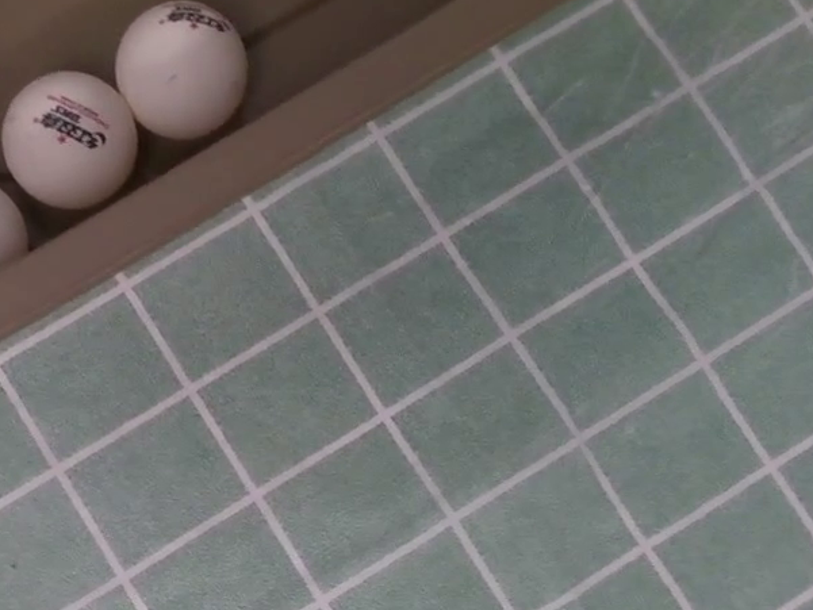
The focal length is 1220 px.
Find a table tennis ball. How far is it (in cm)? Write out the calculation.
Location: (179, 53)
Edge pixels: (127, 101), (238, 36)
Apparent size = √((238 - 127)² + (101 - 36)²) = 129 px
True size ≈ 3.8 cm
Distance = focal length × true size / apparent size = 1220 × 3.8 / 129 = 35.9 cm
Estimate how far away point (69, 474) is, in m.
0.38
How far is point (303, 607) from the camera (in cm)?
37.4
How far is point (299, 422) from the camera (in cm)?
38.2
